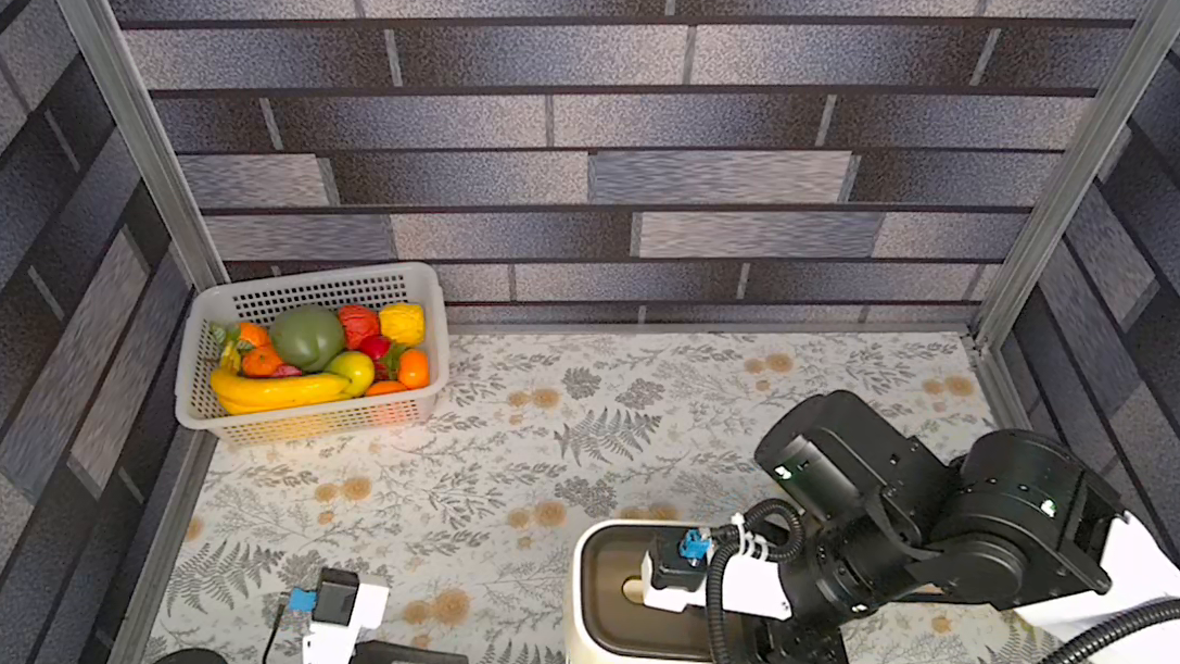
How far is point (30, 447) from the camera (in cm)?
80.7
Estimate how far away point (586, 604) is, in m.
0.572
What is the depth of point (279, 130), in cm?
101.5
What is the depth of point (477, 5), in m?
0.899
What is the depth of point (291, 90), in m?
0.969
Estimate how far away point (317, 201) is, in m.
1.098
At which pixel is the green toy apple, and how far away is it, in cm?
(357, 366), 106.8 cm
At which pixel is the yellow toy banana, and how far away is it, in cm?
(232, 392), 106.8 cm
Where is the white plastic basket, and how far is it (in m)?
(307, 353), 1.089 m
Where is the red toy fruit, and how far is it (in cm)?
(359, 323), 115.2 cm
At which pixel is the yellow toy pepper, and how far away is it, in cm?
(403, 323), 116.6 cm
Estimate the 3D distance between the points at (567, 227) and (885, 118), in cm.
44.5
